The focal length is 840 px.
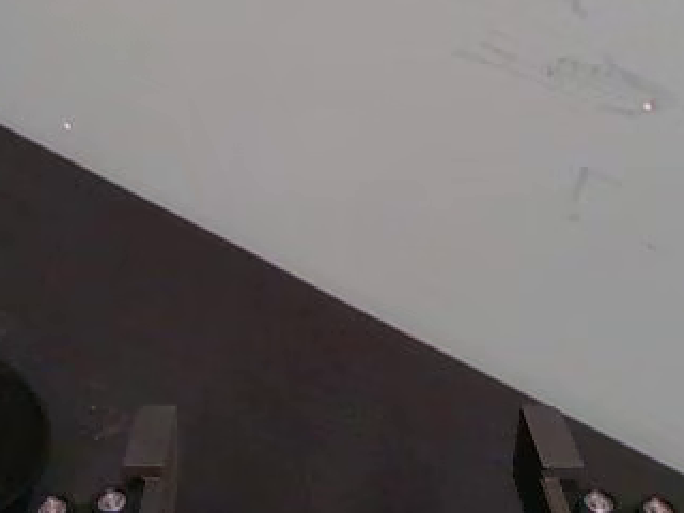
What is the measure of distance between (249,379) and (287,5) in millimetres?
175

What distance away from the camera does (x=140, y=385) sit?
1.122 ft

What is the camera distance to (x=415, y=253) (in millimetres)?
433

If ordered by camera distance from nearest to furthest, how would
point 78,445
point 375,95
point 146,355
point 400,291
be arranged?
point 78,445, point 146,355, point 375,95, point 400,291

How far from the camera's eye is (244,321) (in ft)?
1.321

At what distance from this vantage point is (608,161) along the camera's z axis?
1.270 feet

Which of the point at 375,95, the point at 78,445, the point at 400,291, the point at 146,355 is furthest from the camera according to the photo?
the point at 400,291

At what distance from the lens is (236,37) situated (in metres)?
0.407

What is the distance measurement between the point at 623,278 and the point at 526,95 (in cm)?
10.2

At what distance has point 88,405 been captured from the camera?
1.060 feet

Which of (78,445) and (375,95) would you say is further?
(375,95)

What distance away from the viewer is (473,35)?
37.7cm

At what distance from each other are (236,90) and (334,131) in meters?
0.054

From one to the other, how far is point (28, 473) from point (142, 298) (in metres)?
0.170

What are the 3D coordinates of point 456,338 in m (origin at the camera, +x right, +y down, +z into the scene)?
(0.059, 0.042, 0.447)

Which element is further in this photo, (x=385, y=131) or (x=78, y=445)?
(x=385, y=131)

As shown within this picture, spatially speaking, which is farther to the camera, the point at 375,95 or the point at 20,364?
the point at 375,95

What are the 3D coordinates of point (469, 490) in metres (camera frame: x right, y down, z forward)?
(0.053, 0.098, 0.365)

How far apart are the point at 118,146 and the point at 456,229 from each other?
0.186 meters

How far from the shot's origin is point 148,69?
426mm

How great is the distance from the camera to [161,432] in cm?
16.9

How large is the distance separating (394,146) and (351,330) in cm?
9.5

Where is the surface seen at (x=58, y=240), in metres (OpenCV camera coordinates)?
(-0.135, -0.008, 0.398)
